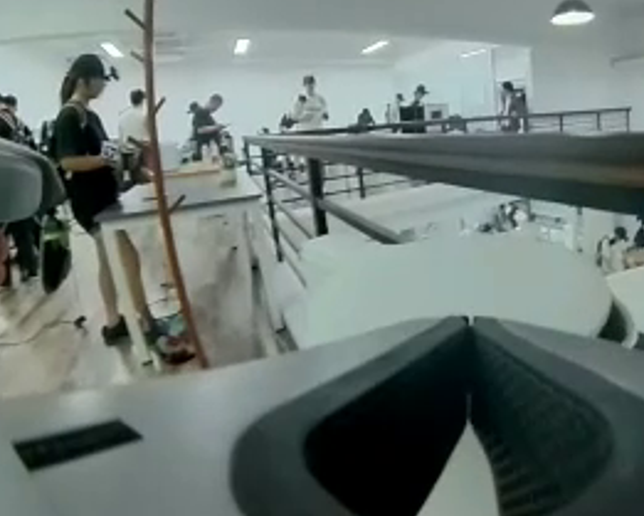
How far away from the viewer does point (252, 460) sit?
65 mm

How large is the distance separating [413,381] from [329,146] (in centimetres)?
104.1

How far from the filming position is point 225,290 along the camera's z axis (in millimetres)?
2905

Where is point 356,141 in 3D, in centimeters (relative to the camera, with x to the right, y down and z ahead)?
(7.3, -27.3, 87.8)

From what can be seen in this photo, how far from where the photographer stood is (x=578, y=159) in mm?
289

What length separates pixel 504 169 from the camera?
1.305 ft

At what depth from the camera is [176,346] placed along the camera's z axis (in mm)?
2044

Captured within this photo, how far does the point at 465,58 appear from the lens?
4705mm

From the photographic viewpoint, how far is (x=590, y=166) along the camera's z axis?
10.94 inches

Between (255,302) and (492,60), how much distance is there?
15.400 feet

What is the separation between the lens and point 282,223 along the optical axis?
101.33 inches

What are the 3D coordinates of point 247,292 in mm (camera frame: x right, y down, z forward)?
(-508, 240, 2801)

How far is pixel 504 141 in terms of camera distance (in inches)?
15.44

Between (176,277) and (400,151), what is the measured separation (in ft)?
3.305

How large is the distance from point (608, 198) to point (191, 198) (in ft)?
6.676

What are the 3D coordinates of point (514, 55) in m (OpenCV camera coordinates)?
(2.752, -3.001, 4.485)
